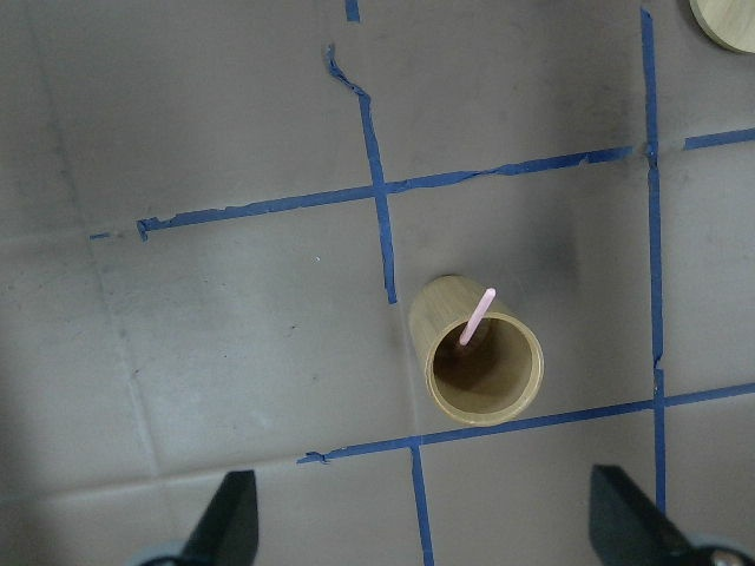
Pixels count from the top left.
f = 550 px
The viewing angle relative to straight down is 14 deg.
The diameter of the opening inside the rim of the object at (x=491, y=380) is 74 millimetres.
